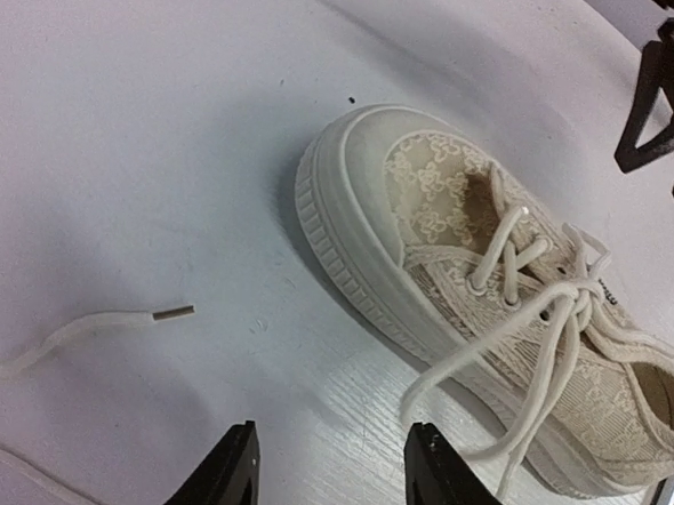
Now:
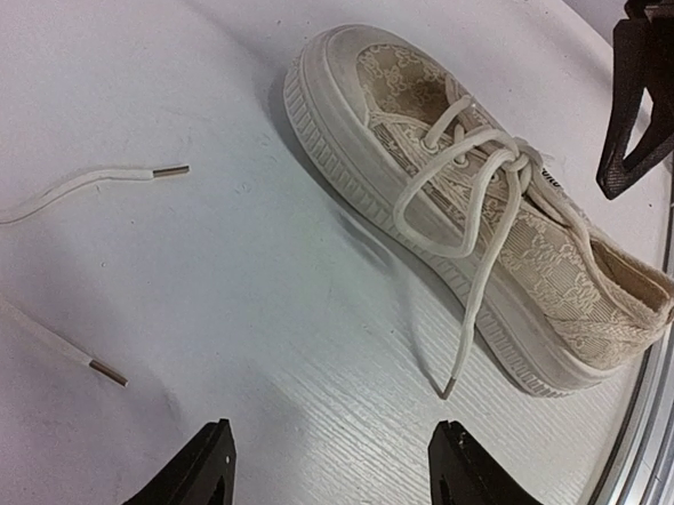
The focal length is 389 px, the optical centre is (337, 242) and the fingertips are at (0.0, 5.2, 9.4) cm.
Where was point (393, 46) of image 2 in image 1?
[428, 135]
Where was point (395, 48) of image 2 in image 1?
[430, 138]
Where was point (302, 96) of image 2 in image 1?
[318, 216]
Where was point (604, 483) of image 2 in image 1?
out of view
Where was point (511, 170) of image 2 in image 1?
[570, 314]
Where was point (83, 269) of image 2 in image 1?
[97, 430]
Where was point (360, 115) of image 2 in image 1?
[393, 254]
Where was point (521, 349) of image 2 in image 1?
[562, 471]
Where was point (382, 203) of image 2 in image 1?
[420, 344]
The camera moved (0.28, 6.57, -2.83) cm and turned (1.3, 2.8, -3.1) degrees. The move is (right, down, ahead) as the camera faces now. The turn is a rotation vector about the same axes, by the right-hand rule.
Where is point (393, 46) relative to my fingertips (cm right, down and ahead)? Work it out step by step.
In image 1: (428, 135)
Lens distortion: too large to triangulate
Depth by eye ≈ 19.1 cm
Right of the camera ≈ 3.0 cm
Down from the camera ≈ -10.6 cm
Offset = (right, down, depth) − fingertips = (3.0, -10.6, 19.1) − (0.0, 5.2, 9.4) = (3.0, -15.8, 9.7) cm
Would closing now pinch that exact spot? no
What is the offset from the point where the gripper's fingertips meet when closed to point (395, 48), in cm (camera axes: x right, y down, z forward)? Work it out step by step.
In image 1: (430, 138)
Lens distortion: too large to triangulate
Depth by eye ≈ 19.2 cm
Right of the camera ≈ 3.2 cm
Down from the camera ≈ -10.5 cm
Offset = (right, down, depth) − fingertips = (3.2, -10.5, 19.2) − (0.0, 5.2, 9.4) = (3.2, -15.7, 9.8) cm
Would closing now pinch that exact spot? no
